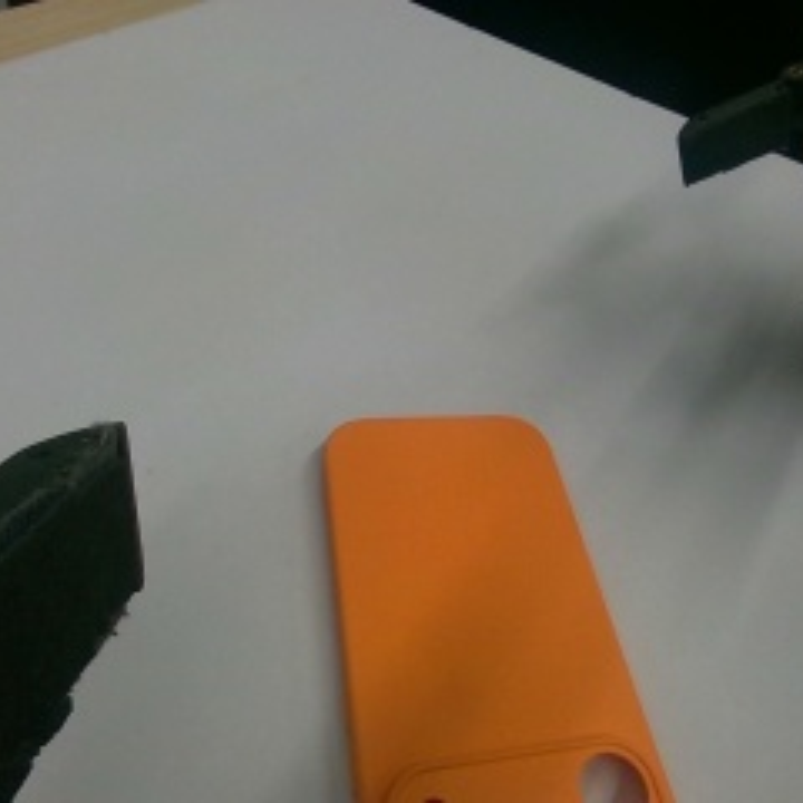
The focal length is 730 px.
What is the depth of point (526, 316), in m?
0.30
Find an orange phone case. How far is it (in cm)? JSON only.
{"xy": [490, 694], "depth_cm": 18.3}
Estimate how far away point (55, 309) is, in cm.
26.1
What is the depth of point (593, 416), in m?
0.27
